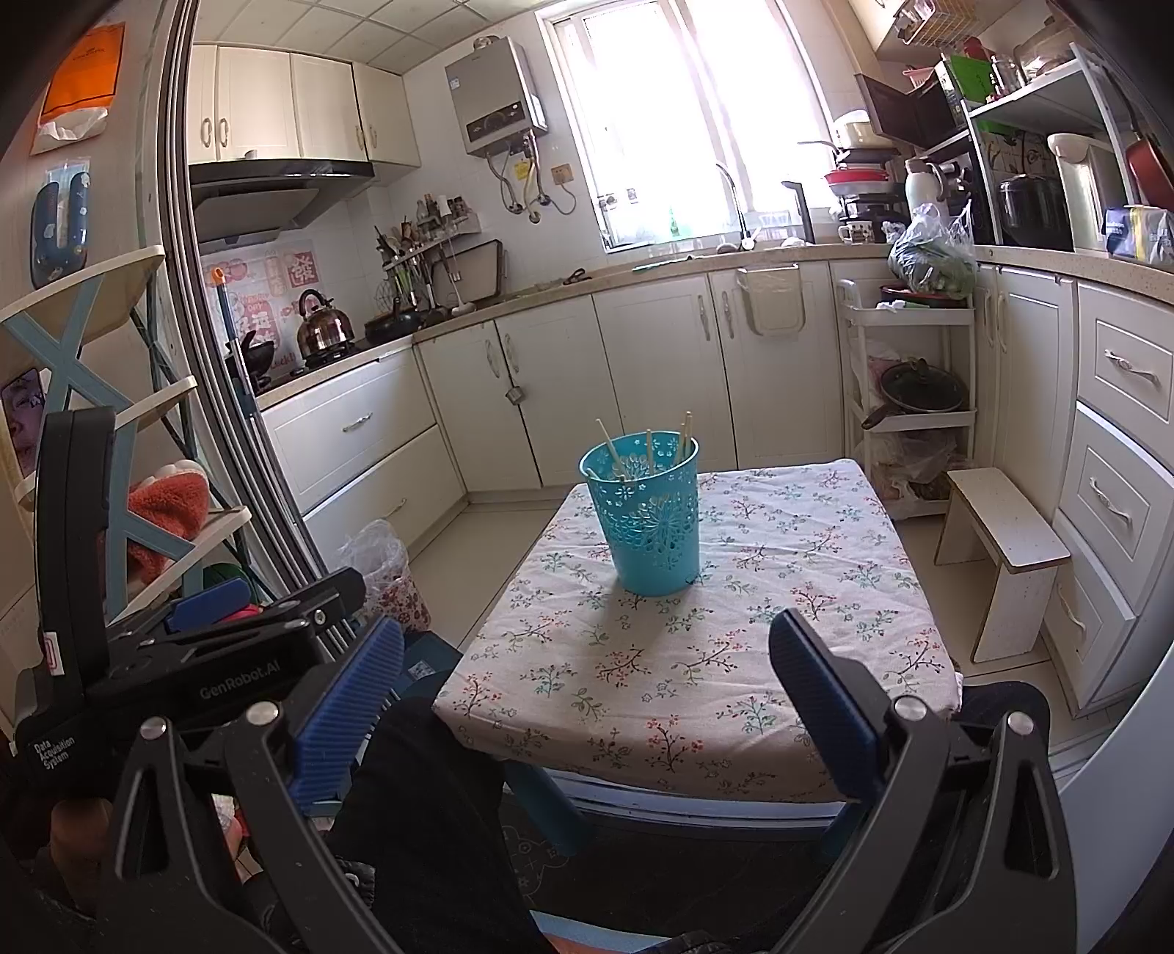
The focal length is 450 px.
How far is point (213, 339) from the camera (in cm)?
49.2
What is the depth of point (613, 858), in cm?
55.3
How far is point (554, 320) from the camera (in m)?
1.406
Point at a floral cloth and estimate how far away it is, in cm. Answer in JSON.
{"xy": [705, 632], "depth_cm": 43.6}
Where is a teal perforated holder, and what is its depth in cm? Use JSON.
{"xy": [650, 514], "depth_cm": 45.1}
